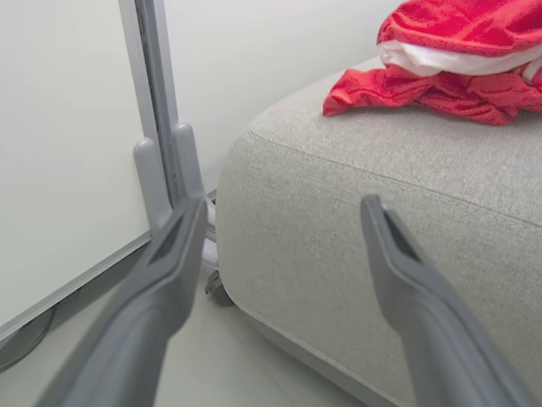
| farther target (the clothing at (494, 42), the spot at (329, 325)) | the spot at (329, 325) |
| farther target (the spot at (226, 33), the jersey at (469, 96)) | the spot at (226, 33) |
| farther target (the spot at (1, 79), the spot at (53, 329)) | the spot at (53, 329) |
